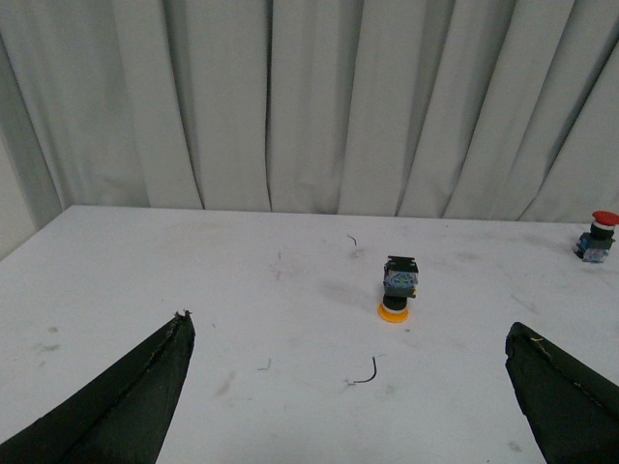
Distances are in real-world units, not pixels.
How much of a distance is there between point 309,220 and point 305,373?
0.33 metres

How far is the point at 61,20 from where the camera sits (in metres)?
0.52

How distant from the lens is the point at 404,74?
0.53 meters

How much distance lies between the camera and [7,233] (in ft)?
1.88

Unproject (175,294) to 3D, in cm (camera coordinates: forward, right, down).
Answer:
(49.9, -17.4, 7.4)

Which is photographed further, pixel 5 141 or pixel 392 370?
pixel 5 141

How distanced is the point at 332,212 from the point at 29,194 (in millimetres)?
496

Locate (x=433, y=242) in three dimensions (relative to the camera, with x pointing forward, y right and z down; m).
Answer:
(0.633, 0.204, 0.008)

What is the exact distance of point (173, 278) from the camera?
0.53 metres

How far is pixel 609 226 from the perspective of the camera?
0.56m

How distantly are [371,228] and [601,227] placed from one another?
0.34 meters

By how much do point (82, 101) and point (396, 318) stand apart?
555mm

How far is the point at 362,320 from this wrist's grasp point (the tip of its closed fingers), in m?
0.38

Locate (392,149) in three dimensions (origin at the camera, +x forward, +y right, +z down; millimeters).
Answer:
(603, 129, -138)

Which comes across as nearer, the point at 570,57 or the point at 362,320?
the point at 362,320

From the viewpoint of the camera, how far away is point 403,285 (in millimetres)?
439

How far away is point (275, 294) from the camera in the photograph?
1.661 ft

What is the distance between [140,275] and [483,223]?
577mm

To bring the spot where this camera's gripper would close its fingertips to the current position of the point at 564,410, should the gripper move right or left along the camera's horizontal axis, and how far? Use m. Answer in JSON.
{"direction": "right", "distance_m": 0.044}

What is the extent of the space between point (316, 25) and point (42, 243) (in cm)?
52.1

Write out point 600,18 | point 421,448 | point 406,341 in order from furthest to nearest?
point 600,18 > point 406,341 > point 421,448

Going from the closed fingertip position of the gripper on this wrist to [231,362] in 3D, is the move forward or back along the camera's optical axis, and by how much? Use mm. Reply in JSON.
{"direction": "forward", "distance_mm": 304}

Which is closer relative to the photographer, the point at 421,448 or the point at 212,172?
the point at 421,448

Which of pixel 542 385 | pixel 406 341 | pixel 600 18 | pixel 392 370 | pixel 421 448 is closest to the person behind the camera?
pixel 542 385

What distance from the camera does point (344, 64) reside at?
538 millimetres

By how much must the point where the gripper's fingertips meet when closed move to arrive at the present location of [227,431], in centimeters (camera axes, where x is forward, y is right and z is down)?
(23.8, -8.2, 15.1)

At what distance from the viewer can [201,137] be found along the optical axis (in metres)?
0.60
